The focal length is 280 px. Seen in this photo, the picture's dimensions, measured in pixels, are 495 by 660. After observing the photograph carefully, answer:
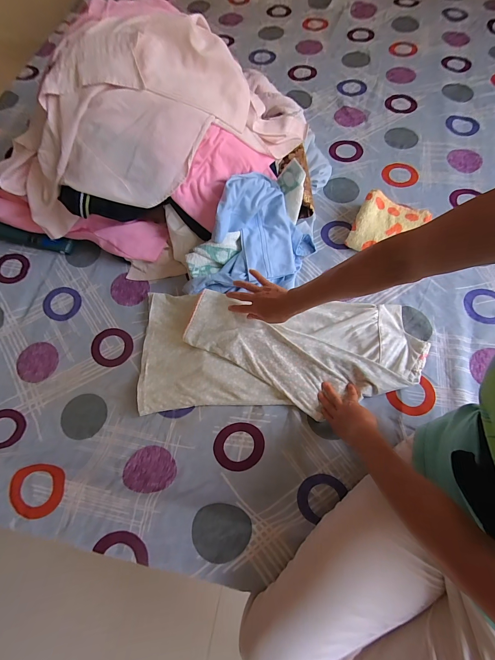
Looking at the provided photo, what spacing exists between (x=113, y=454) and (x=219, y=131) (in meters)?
0.668

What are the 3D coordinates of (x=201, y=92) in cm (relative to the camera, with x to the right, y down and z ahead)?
(-7.9, -43.8, 57.7)

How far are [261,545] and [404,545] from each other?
21.2 cm

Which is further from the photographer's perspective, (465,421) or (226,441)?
(226,441)

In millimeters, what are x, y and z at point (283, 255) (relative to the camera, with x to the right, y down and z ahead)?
(90, -167, 660)

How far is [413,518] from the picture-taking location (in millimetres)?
267

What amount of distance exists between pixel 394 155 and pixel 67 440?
107.1 cm

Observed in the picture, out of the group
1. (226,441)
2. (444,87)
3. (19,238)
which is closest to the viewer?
(226,441)

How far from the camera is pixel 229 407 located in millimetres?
563

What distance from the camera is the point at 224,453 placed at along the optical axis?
0.530m

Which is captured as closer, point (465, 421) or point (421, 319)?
point (465, 421)

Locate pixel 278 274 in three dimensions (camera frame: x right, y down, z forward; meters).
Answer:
(0.079, -0.123, 0.660)

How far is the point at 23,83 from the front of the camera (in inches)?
42.11

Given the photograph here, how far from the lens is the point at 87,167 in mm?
611

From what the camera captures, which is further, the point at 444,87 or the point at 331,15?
the point at 331,15

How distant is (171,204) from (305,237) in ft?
1.025

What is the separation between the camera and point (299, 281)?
0.667m

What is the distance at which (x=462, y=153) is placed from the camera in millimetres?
763

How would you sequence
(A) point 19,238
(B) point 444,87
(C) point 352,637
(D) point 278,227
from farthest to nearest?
(B) point 444,87
(A) point 19,238
(D) point 278,227
(C) point 352,637

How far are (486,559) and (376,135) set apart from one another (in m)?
0.996

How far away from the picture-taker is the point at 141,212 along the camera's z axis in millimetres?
653

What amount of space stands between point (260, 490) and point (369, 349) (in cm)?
34.8

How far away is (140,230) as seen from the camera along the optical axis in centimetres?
71.1
